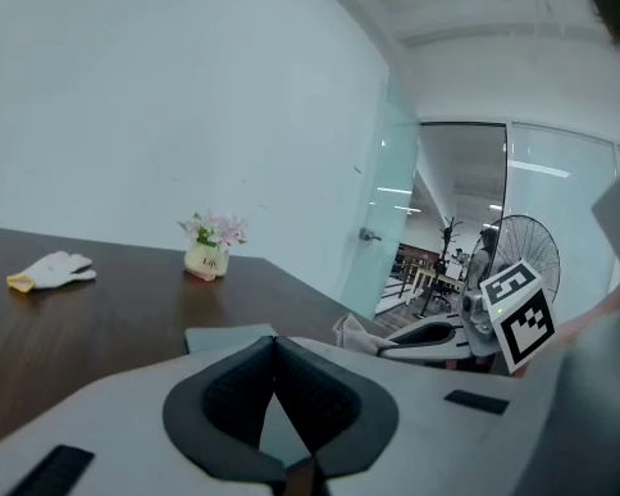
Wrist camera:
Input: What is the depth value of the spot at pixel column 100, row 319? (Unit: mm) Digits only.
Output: 185
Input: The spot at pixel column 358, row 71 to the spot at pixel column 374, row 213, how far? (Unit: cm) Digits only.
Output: 106.9
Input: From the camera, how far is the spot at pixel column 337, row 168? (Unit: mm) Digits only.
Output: 1151
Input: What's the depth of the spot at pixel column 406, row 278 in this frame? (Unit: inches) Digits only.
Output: 153.5
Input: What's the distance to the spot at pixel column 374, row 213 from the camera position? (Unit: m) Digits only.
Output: 1.521
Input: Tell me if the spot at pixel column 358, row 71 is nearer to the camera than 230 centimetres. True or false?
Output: True.
